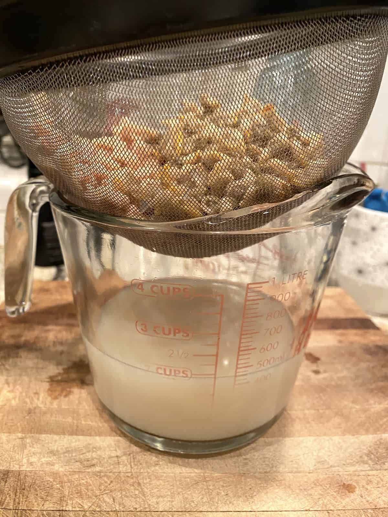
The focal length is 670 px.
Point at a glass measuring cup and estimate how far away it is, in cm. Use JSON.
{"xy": [188, 310], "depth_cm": 34.4}
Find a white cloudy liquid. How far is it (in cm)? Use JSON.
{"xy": [190, 361], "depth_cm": 34.6}
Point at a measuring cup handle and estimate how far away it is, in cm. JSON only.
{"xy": [22, 242], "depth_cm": 38.5}
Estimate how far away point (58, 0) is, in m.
0.273
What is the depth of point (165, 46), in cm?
28.4
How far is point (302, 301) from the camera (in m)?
0.364
